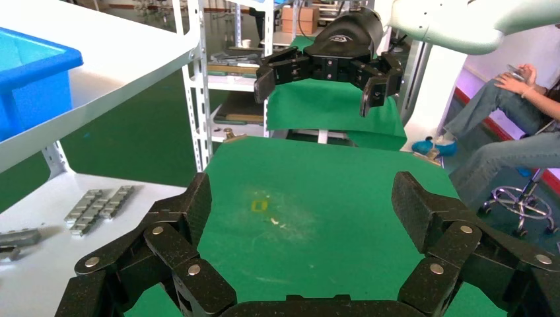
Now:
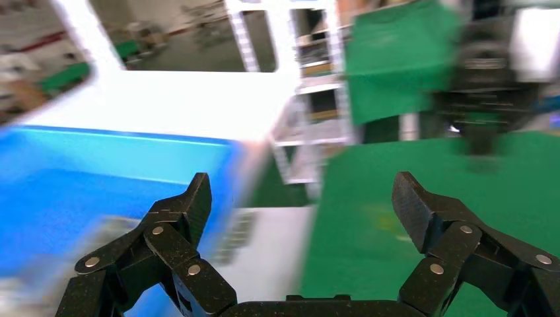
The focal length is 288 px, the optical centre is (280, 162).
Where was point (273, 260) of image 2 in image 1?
hidden
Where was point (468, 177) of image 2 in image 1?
[346, 179]
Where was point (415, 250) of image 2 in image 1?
[279, 233]
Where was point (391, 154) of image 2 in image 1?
[287, 150]
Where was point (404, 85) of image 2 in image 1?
[322, 102]
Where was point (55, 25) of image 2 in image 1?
out of view
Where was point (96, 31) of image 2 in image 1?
out of view
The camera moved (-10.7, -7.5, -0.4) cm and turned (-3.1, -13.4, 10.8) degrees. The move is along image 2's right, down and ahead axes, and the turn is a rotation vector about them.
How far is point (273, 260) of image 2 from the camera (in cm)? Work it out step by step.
Match in image 1: hidden, so can't triangulate
Depth ≈ 72.1 cm
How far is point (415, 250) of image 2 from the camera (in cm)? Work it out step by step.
Match in image 1: (279, 233)
Lens distortion: small
With the camera's turn undone = (279, 233) rotated by (3.1, 13.4, -10.8) degrees = (359, 211)
Parallax in x = 359 - 415 = -56 px
Pixels from centre = 359 - 280 = 79 px
Depth = (focal length · move right - pixels from centre · move ahead) / parallax = (288 · (-10.7) - 79 · (-0.4)) / (-56) = (-3081.6 - (-31.6)) / (-56) = -3050 / (-56) = 54.5 cm
